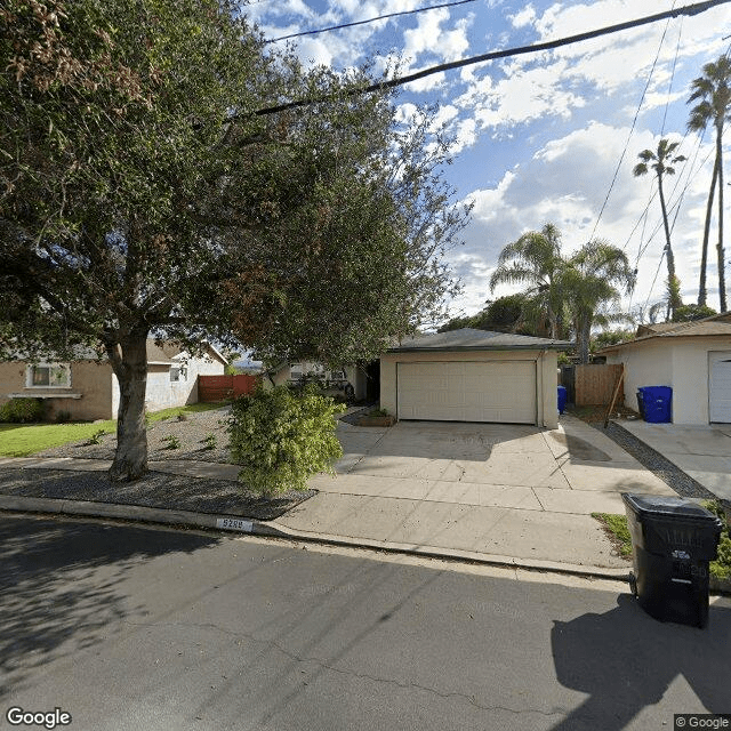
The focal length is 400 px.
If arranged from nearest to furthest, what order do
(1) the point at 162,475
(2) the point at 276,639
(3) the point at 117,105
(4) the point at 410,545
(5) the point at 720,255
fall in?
(2) the point at 276,639, (3) the point at 117,105, (4) the point at 410,545, (1) the point at 162,475, (5) the point at 720,255

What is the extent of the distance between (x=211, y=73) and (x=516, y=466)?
26.7 feet

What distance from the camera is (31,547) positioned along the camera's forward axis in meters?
4.82

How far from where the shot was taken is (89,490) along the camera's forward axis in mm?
6672

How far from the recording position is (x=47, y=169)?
3855 mm

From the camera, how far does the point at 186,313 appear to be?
601 centimetres

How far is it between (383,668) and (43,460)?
9556mm

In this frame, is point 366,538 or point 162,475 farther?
point 162,475

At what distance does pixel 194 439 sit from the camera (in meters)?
10.9

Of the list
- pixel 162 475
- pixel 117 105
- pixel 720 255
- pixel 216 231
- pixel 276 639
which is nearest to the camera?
pixel 276 639

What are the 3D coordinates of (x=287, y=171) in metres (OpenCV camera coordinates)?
(-1.12, -2.78, 5.69)

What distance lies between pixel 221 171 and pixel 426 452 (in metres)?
6.85

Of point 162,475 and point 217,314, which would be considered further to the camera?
point 162,475

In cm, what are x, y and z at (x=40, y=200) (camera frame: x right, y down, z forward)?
(-313, -159, 381)

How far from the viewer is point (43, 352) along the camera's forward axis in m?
7.12

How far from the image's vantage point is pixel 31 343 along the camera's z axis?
22.4 ft

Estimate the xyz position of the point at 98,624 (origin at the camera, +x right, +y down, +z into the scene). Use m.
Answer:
(-2.21, 2.15, 3.29)

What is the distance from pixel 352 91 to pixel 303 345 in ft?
12.4

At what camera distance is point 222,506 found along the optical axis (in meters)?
5.87

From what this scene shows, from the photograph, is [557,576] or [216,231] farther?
[216,231]

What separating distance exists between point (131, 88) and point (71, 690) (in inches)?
185

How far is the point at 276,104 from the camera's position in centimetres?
631

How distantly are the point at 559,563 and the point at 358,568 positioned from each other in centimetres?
217
